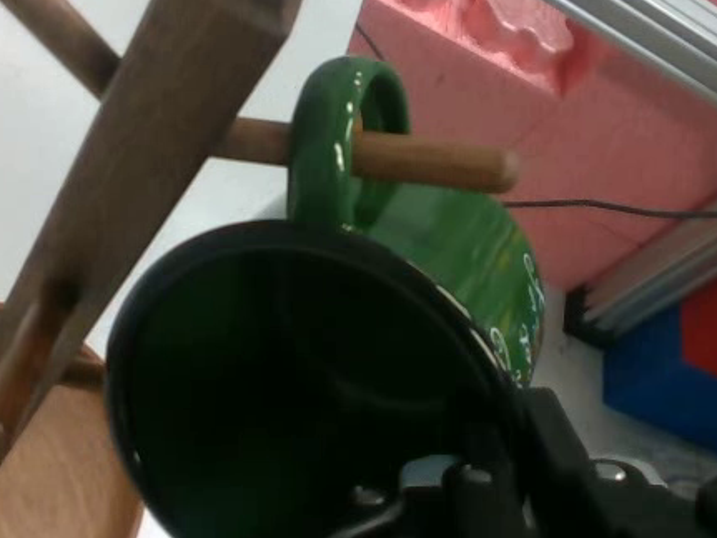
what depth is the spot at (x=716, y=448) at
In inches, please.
55.9 inches.
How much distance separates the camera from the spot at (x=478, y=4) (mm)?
Roughly 1116 millimetres from the viewpoint.
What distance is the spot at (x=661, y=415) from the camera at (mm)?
The spot at (x=661, y=415) sits about 1380 millimetres away.
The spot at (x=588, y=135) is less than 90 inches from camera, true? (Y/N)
Y
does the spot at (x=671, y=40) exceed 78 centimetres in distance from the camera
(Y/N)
Y
